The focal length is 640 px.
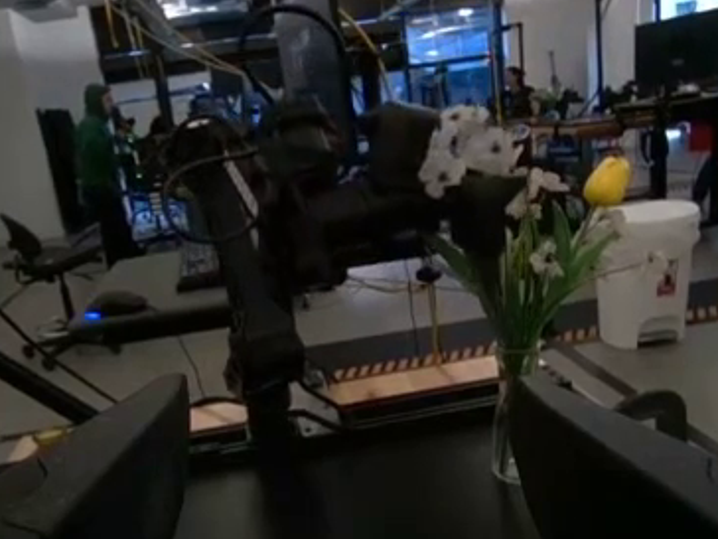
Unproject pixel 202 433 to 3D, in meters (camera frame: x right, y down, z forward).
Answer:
(-0.202, 0.210, 0.798)

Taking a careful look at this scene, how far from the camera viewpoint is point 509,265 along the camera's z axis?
63.2 centimetres

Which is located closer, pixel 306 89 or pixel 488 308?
pixel 488 308

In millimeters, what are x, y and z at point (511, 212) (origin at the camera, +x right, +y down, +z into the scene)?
(118, -44, 517)

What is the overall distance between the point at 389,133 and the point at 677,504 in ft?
1.61

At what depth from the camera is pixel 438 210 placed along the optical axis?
0.55 meters

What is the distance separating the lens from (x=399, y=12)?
556.4cm

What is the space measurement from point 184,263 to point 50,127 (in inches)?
185.55

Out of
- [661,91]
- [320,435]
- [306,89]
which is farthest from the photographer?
[661,91]

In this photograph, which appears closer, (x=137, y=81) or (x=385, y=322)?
(x=385, y=322)

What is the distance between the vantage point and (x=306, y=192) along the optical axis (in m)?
0.55

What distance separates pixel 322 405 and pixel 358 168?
0.38m

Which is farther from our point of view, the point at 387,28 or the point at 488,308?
the point at 387,28

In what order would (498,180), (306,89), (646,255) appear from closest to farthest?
(498,180) → (306,89) → (646,255)

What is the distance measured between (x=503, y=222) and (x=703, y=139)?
5.09 metres

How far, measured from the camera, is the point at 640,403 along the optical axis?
72.7 cm

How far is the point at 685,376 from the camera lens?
2.74 m

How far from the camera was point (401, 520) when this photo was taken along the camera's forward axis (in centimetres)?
61.9

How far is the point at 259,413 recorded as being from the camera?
0.76 meters

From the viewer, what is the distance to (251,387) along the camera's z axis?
2.408 ft

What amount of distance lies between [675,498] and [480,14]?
6090 mm

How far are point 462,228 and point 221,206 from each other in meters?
0.30

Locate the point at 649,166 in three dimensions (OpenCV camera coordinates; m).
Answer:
(2.160, -0.764, 5.026)
